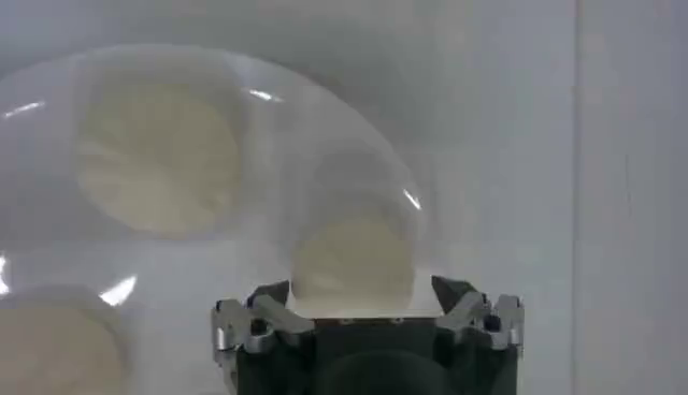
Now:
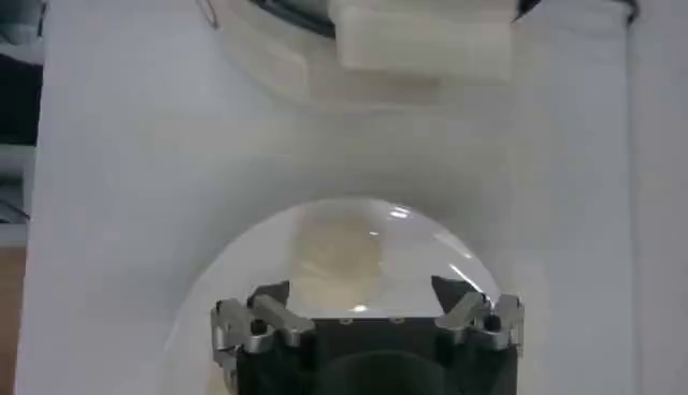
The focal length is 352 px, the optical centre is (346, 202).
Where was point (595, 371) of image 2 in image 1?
[528, 293]
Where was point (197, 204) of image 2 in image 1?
out of view
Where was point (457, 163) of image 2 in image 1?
[359, 19]
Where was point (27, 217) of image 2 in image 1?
out of view
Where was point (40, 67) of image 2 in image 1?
out of view
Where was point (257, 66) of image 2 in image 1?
out of view
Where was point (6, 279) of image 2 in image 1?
out of view
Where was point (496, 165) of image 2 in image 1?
[414, 27]
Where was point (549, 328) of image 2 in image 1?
[480, 246]
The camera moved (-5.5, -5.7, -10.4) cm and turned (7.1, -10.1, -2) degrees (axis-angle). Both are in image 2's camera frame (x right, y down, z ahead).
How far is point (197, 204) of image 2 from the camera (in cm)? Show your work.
Same point in image 1: out of view, so can't triangulate
Depth by eye: about 31.6 cm
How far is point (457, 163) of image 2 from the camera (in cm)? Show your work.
Same point in image 1: (359, 19)
Lens distortion: small
With the camera's turn undone = (359, 19) rotated by (-7.1, 10.1, 2) degrees = (425, 69)
Parallax in y = 69 - 163 = -94 px
Pixels from centre = 69 - 202 = -133 px
Depth = (focal length * move down - pixels from centre * move ahead) / parallax = (352 * (-5.7) - (-133) * (-10.4)) / (-94) = (-2006.4 - 1383.2) / (-94) = -3389.6 / (-94) = 36.1 cm
